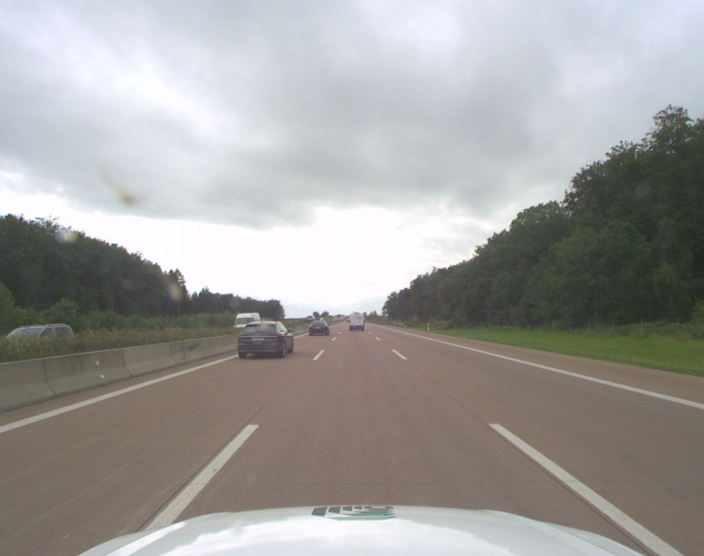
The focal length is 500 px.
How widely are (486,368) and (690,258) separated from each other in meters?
55.3

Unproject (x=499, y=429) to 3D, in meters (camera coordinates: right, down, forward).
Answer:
(2.02, 2.06, 6.74)

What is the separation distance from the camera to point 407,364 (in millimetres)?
16880

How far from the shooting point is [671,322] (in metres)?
54.5

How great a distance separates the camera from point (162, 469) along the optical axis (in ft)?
16.6

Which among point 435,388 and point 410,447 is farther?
point 435,388

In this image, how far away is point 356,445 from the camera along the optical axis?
19.5 feet

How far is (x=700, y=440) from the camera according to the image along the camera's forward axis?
6.04 meters

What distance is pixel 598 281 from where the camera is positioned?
59.4 m

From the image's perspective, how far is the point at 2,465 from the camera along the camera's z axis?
5191 millimetres

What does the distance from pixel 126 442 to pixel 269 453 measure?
6.47 ft

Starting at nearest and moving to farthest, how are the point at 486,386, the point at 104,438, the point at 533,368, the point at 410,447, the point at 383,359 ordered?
1. the point at 410,447
2. the point at 104,438
3. the point at 486,386
4. the point at 533,368
5. the point at 383,359

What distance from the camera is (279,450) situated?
5772mm

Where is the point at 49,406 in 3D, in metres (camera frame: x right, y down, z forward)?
(-5.55, 2.34, 8.93)

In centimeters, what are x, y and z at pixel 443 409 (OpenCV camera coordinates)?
(156, 222, 842)

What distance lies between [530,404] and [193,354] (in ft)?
45.7

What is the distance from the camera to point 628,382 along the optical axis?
37.9ft

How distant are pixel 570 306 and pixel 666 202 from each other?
16.7 metres

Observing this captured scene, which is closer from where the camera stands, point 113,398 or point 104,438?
point 104,438

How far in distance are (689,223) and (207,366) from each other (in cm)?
6360

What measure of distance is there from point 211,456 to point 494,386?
7278 millimetres

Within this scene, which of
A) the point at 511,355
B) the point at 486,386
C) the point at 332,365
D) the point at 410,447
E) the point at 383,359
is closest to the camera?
the point at 410,447

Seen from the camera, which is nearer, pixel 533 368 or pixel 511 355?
pixel 533 368
